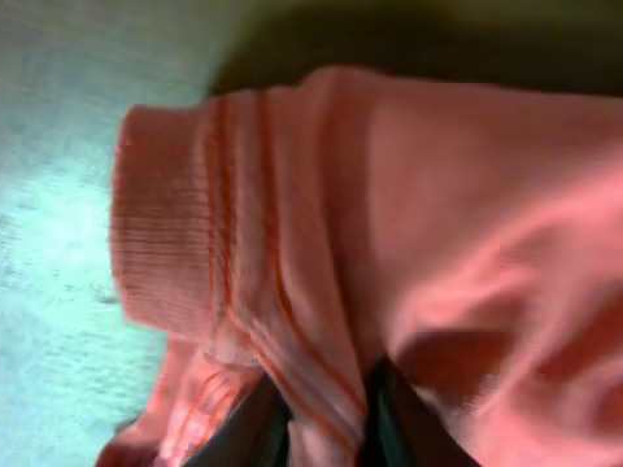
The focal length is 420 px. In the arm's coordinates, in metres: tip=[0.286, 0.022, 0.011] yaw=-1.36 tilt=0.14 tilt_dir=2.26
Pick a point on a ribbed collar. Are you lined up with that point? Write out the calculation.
Ribbed collar: at (166, 221)
Spot straight below the gripper: (341, 317)
Gap right in the picture: about -0.033 m
Gap up in the picture: about 0.038 m
Picture right, in the arm's axes = (cos(yaw), sin(yaw)) = (cos(-1.36), sin(-1.36)) = (0.209, -0.978)
Picture up, in the arm's axes = (-sin(yaw), cos(yaw)) = (0.978, 0.209)
Move = gap right * picture right + gap up * picture up = -0.033 * (0.209, -0.978) + 0.038 * (0.978, 0.209) = (0.030, 0.040) m
Goal = tip + move = (0.286, 0.022) + (0.030, 0.040) = (0.316, 0.062) m
Distance to move = sqrt(0.030^2 + 0.040^2) = 0.050 m
Lined up (within 0.02 m)? 0.050 >= 0.02, so no
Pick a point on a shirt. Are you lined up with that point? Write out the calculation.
Shirt: at (502, 221)
Spot straight below the gripper: (341, 317)
Gap right in the picture: about 0.033 m
Gap up in the picture: about 0.037 m
Picture right, in the arm's axes = (cos(yaw), sin(yaw)) = (cos(-1.36), sin(-1.36)) = (0.209, -0.978)
Picture up, in the arm's axes = (-sin(yaw), cos(yaw)) = (0.978, 0.209)
Move = gap right * picture right + gap up * picture up = 0.033 * (0.209, -0.978) + 0.037 * (0.978, 0.209) = (0.043, -0.025) m
Goal = tip + move = (0.286, 0.022) + (0.043, -0.025) = (0.329, -0.003) m
Distance to move = sqrt(0.043^2 + (-0.025)^2) = 0.050 m
Lined up (within 0.02 m)? 0.050 >= 0.02, so no
